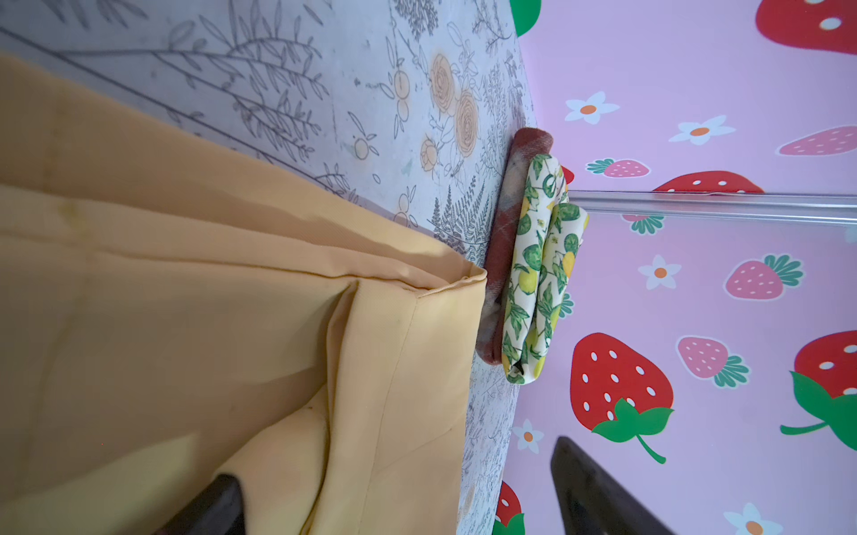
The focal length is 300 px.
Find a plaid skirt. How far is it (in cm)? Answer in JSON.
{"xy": [503, 250], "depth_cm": 27.9}
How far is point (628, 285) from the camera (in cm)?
59.2
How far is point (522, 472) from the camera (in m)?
0.637
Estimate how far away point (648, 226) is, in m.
0.589
